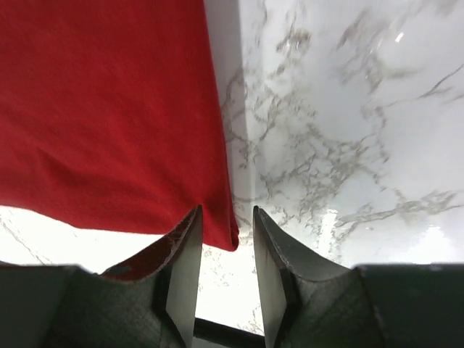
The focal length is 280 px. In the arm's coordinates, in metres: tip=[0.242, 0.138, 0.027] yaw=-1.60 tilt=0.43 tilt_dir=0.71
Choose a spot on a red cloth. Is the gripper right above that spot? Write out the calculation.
Red cloth: pixel (112, 135)
Going straight down, the gripper lands at: (233, 201)
Error right in the picture ~ -0.070 m
Error up in the picture ~ 0.032 m
Picture right, in the arm's axes = (cos(yaw), sin(yaw)) = (cos(-1.60), sin(-1.60)) = (-0.029, -1.000)
Picture up, in the arm's axes = (-sin(yaw), cos(yaw)) = (1.000, -0.029)
Move = error right * picture right + error up * picture up = -0.070 * (-0.029, -1.000) + 0.032 * (1.000, -0.029) = (0.034, 0.069) m
New position = tip + move = (0.242, 0.138) + (0.034, 0.069) = (0.276, 0.207) m
Length of the move = sqrt(0.034**2 + 0.069**2) = 0.077 m
Lined up (within 0.02 m)? 0.077 >= 0.02, so no
